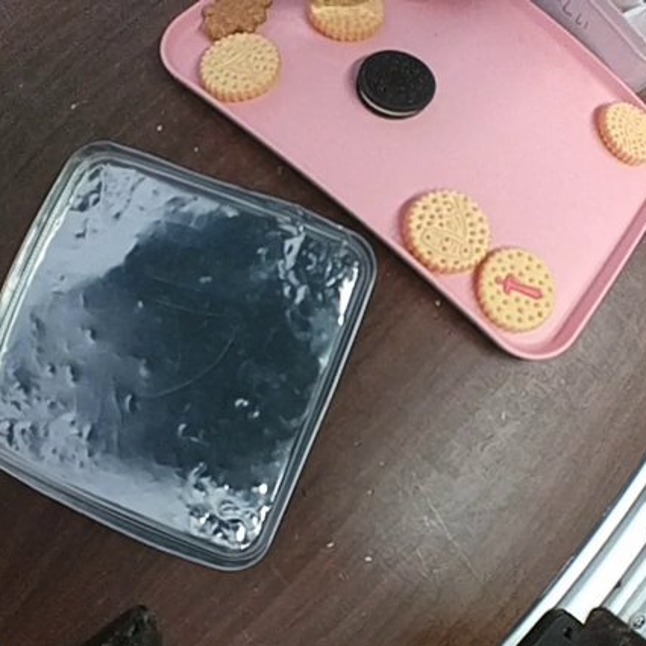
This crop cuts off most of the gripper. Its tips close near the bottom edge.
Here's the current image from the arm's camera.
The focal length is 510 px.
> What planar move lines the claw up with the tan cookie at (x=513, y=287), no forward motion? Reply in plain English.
Needs 3.1 inches to the right and 0.8 inches up to point at the tan cookie at (x=513, y=287).
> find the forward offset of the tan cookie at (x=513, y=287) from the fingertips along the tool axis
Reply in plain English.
8.1 inches forward.
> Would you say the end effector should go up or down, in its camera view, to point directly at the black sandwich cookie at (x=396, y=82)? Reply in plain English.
Looks like up.
